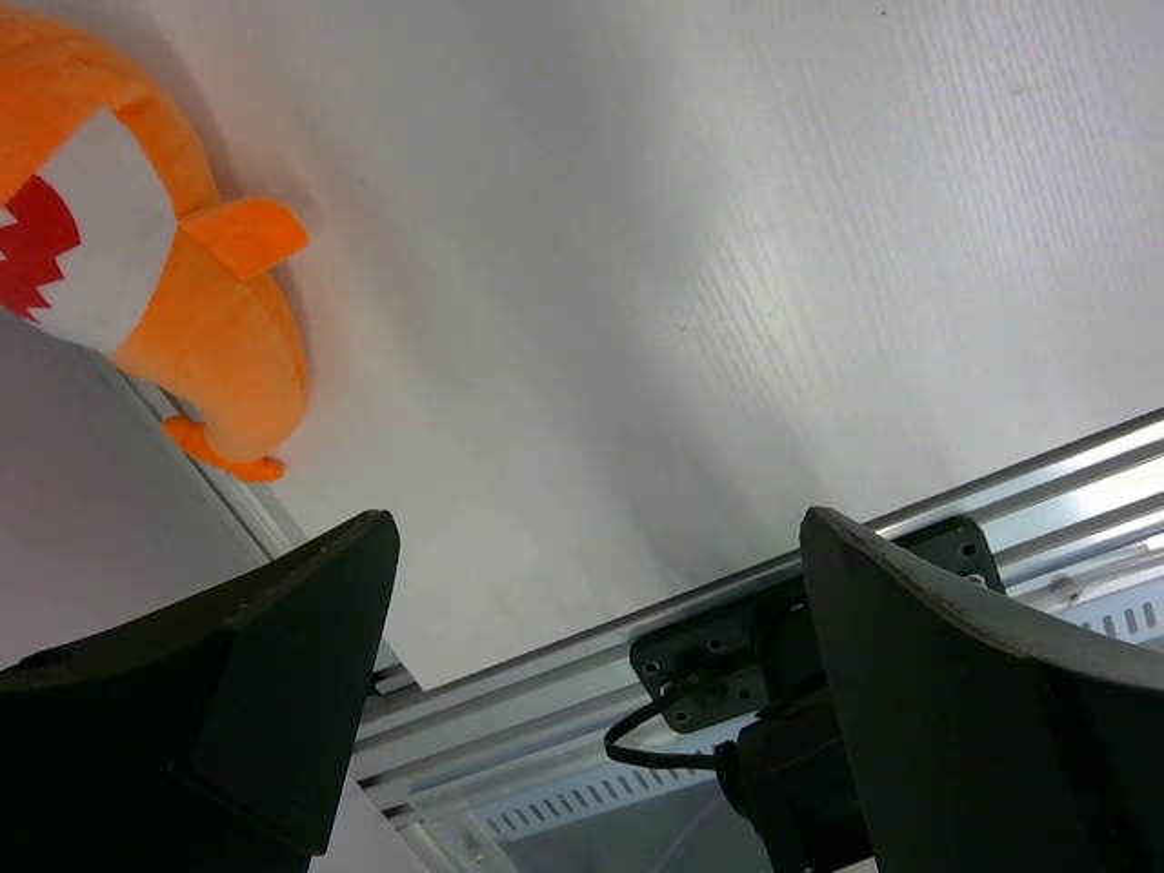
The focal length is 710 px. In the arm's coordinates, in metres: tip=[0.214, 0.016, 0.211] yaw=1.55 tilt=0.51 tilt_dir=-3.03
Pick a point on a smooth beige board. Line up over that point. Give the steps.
Smooth beige board: pixel (664, 273)
Spot straight below the gripper: (630, 326)
Gap right in the image ≈ 0.015 m
Gap up in the image ≈ 0.024 m
Image right, in the arm's axes = (cos(yaw), sin(yaw)) = (cos(1.55), sin(1.55)) = (0.021, 1.000)
Image up, in the arm's axes = (-sin(yaw), cos(yaw)) = (-1.000, 0.021)
Move = gap right × image right + gap up × image up = 0.015 × (0.021, 1.000) + 0.024 × (-1.000, 0.021) = (-0.024, 0.016) m
New position = tip + move = (0.214, 0.016) + (-0.024, 0.016) = (0.190, 0.032) m
Distance to move = √((-0.024)² + 0.016²) = 0.029 m
Lined up before moving (within 0.02 m)? 0.029 ≥ 0.02, so no
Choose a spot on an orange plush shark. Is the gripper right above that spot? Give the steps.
Orange plush shark: pixel (128, 259)
Spot straight below the gripper: (630, 326)
Gap right in the image ≈ -0.178 m
Gap up in the image ≈ 0.042 m
Image right, in the arm's axes = (cos(yaw), sin(yaw)) = (cos(1.55), sin(1.55)) = (0.021, 1.000)
Image up, in the arm's axes = (-sin(yaw), cos(yaw)) = (-1.000, 0.021)
Move = gap right × image right + gap up × image up = -0.178 × (0.021, 1.000) + 0.042 × (-1.000, 0.021) = (-0.046, -0.177) m
New position = tip + move = (0.214, 0.016) + (-0.046, -0.177) = (0.168, -0.161) m
Distance to move = √((-0.046)² + (-0.177)²) = 0.183 m
Lined up (within 0.02 m)? 0.183 ≥ 0.02, so no
